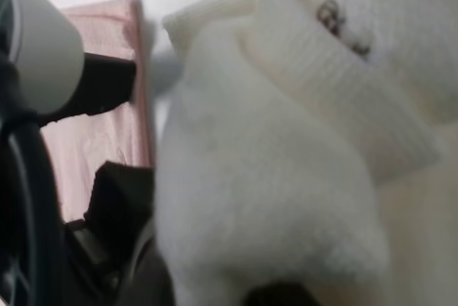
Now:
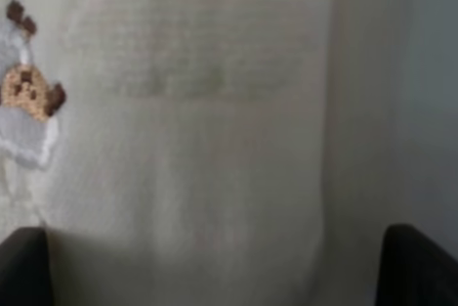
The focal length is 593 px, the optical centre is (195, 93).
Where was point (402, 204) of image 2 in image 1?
out of view
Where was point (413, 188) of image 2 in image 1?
out of view
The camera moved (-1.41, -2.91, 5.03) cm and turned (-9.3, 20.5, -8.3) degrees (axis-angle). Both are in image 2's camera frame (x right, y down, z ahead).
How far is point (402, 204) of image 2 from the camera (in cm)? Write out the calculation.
Match in image 1: out of view, so can't triangulate
Depth by eye ≈ 12.0 cm
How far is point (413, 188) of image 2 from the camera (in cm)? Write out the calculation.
Match in image 1: out of view, so can't triangulate
Depth by eye ≈ 11.9 cm
